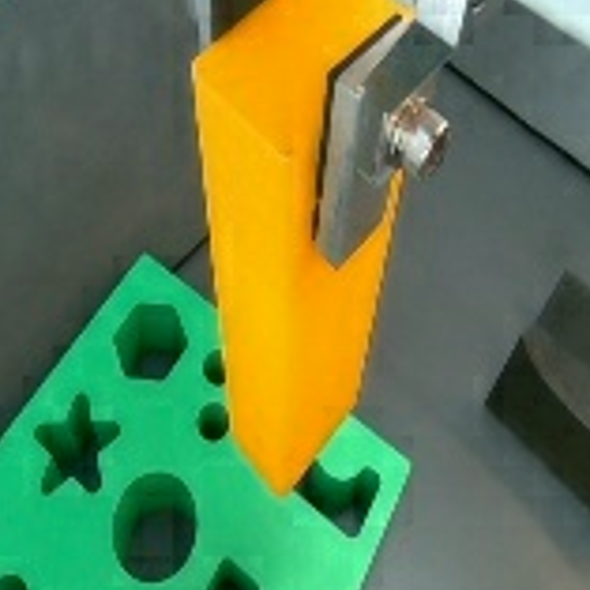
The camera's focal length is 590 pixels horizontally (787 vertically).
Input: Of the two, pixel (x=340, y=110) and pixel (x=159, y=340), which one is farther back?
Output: Pixel (x=159, y=340) is more distant.
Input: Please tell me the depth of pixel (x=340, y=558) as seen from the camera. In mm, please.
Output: I'd say 361 mm.
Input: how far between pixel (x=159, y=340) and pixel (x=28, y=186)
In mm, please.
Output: Approximately 132 mm.
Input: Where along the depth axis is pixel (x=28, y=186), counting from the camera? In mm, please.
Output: About 423 mm.
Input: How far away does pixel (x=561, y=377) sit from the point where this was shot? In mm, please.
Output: Roughly 485 mm.
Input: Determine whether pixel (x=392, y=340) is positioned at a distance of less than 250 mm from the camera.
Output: No.
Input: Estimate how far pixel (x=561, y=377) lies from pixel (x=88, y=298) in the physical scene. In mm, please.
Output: It's about 381 mm.
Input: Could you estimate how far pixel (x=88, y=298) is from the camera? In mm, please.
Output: About 459 mm.
